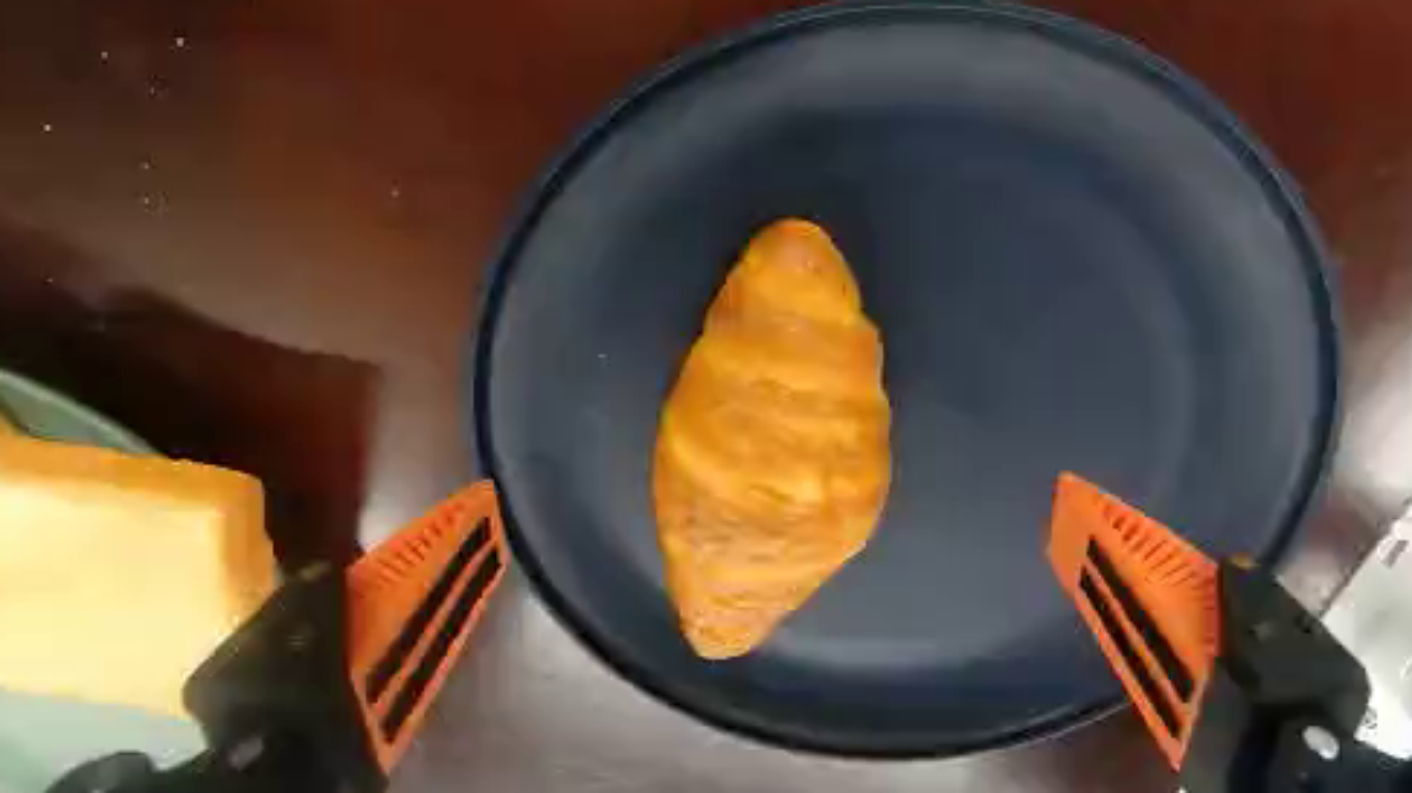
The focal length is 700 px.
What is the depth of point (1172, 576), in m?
0.137
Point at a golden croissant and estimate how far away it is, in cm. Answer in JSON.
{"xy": [780, 434], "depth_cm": 17.6}
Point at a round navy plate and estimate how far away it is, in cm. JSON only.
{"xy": [1102, 277], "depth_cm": 19.4}
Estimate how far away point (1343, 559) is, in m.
0.229
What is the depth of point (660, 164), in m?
0.185
